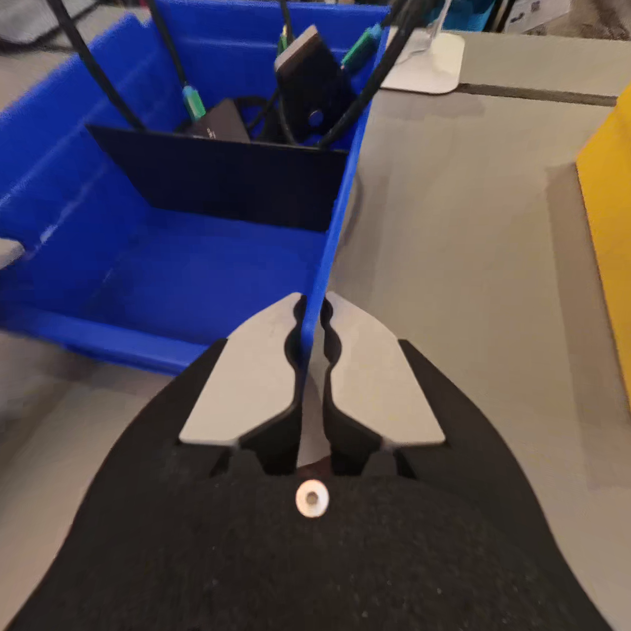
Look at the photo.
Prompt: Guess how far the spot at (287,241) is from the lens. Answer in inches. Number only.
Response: 9.3

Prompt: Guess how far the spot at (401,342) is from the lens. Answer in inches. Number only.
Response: 3.7

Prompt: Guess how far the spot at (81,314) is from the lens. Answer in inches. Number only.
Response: 8.3

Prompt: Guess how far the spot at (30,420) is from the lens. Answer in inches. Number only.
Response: 7.1

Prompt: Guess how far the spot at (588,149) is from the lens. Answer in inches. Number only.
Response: 10.0

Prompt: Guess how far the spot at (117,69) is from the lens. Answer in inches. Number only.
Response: 8.4

